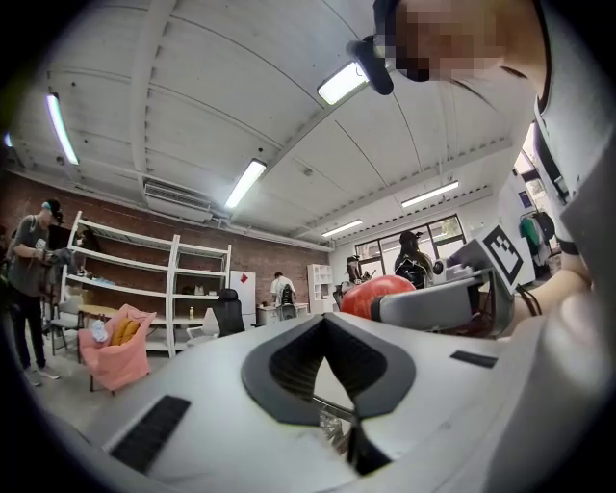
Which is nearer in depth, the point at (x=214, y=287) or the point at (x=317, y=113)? point at (x=317, y=113)
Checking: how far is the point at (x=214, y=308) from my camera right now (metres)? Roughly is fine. 1.4
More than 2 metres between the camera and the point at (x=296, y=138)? No.
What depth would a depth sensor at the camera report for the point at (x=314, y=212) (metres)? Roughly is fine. 3.0
